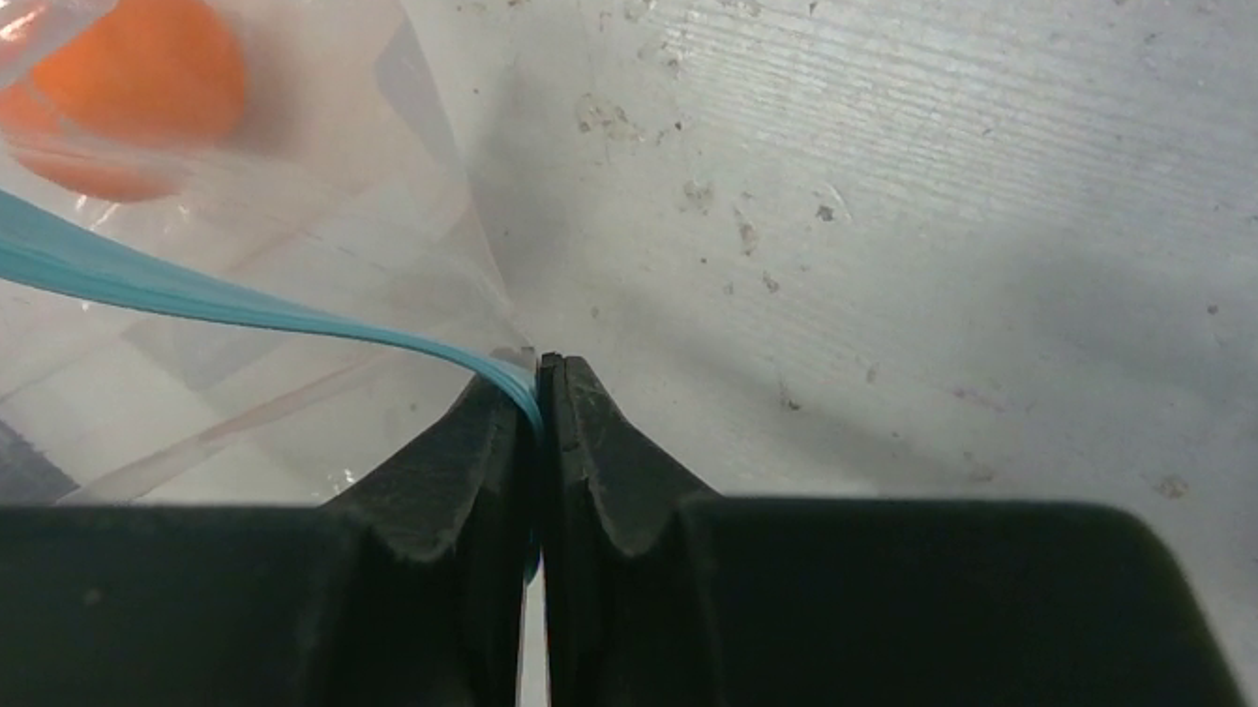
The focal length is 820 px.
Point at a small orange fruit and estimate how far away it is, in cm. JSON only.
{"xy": [141, 85], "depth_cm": 24.9}
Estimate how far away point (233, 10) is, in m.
0.295
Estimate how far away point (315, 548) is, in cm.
3.8
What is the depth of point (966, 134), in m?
0.189
